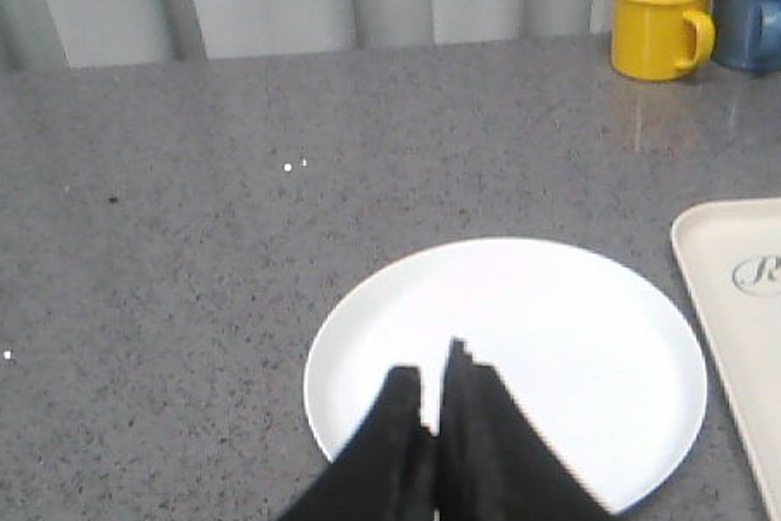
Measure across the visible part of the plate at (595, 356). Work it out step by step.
Real size ~ 18.4 cm
Edge pixels: (321, 328), (706, 399)
Size in pixels = sqrt((706 - 321)**2 + (399 - 328)**2) = 391 px
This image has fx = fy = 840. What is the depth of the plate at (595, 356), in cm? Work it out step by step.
Depth = focal length * real size / size in pixels = 840 * 18.4 / 391 = 39.5 cm
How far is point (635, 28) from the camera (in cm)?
62.6
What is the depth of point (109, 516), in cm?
36.4
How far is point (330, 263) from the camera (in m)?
0.49
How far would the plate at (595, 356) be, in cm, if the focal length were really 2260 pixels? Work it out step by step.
Depth = focal length * real size / size in pixels = 2260 * 18.4 / 391 = 106.4 cm
